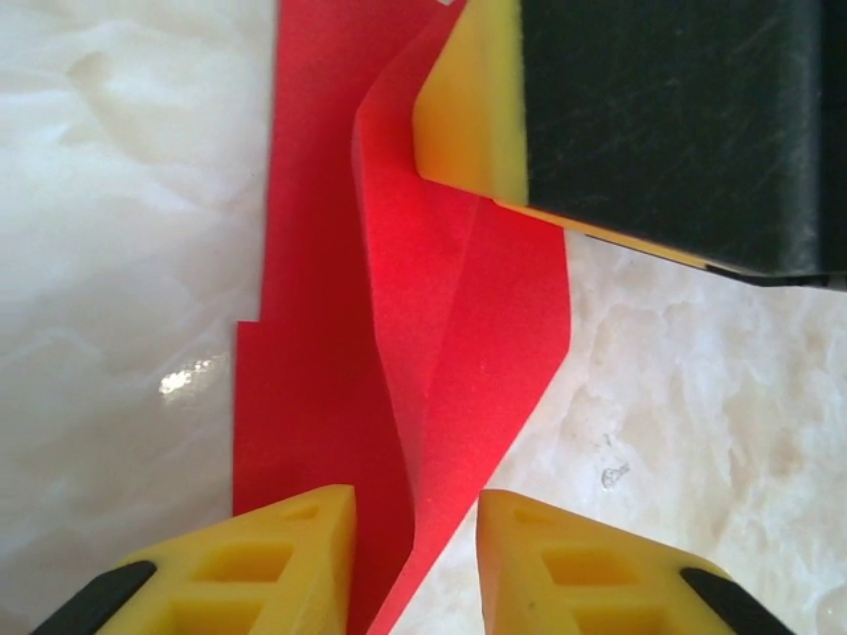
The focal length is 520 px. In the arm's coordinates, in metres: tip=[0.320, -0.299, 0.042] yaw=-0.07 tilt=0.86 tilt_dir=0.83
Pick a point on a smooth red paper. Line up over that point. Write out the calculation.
Smooth red paper: at (311, 397)
Going straight down, the gripper lands at: (354, 495)
Offset right in the image: about -0.010 m
Offset up in the image: about 0.021 m
Image right, in the arm's axes = (cos(yaw), sin(yaw)) = (cos(-0.07), sin(-0.07)) = (0.998, -0.070)
Image up, in the arm's axes = (-sin(yaw), cos(yaw)) = (0.070, 0.998)
Move = offset right * image right + offset up * image up = -0.010 * (0.998, -0.070) + 0.021 * (0.070, 0.998) = (-0.009, 0.022) m
New position = tip + move = (0.320, -0.299) + (-0.009, 0.022) = (0.311, -0.277) m
Length of the move = sqrt((-0.009)^2 + 0.022^2) = 0.024 m
Already lined up (within 0.02 m)? 0.024 >= 0.02, so no
